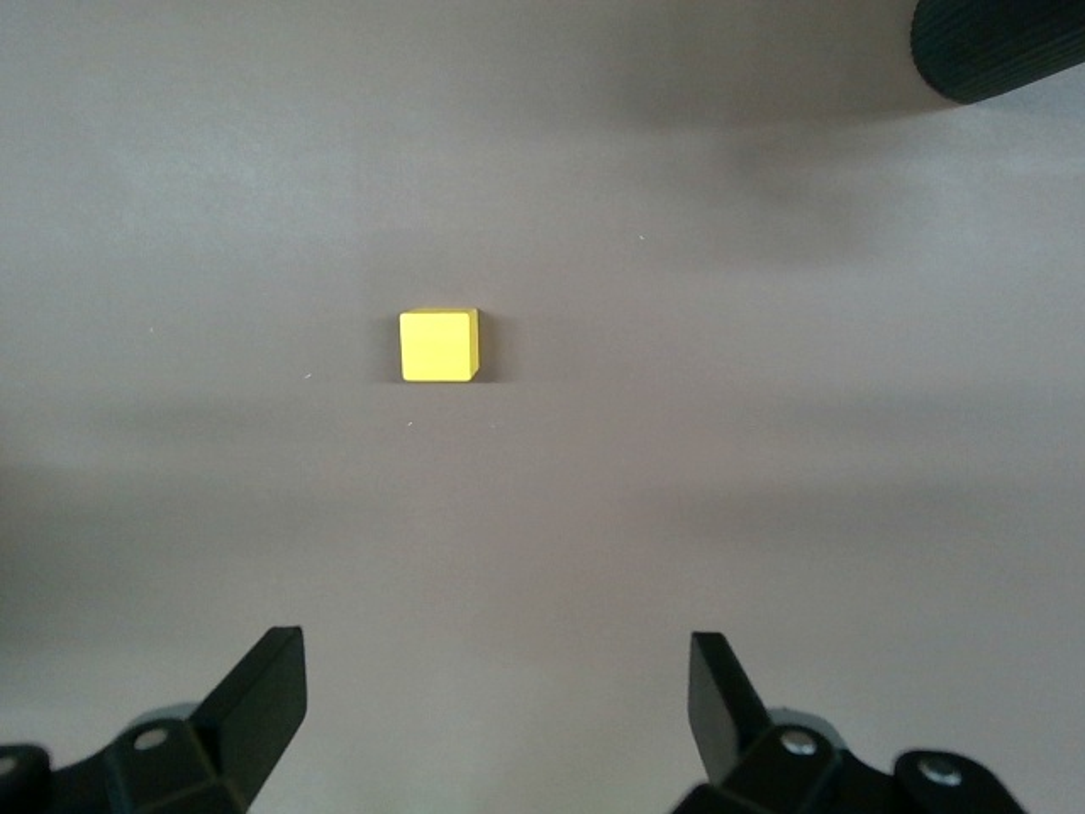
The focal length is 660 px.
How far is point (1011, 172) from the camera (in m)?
0.478
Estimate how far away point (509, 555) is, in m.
0.560
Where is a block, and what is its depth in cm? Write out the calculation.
Location: (438, 338)
Endpoints: (400, 345), (477, 345)
Apparent span = 477 - 400 = 77 px
Physical span ~ 5.5 cm
Depth = focal length * physical span / apparent span = 660 * 5.5 / 77 = 47.1 cm
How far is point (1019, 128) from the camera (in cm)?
47.1
